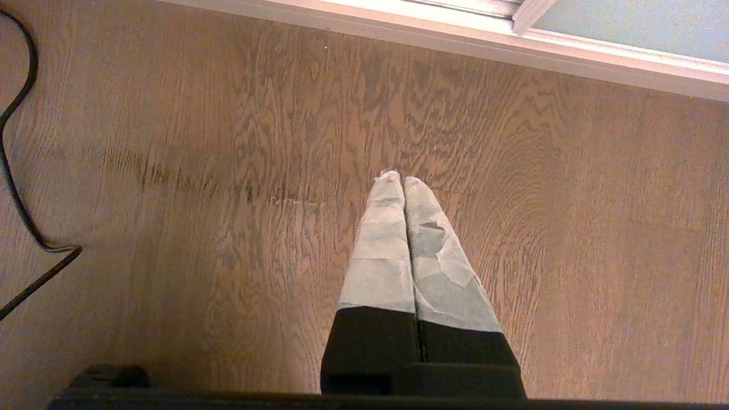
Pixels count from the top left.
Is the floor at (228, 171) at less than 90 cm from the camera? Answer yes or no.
yes

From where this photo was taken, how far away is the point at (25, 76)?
~54.5 cm

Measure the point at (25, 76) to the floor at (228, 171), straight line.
~33.3 cm

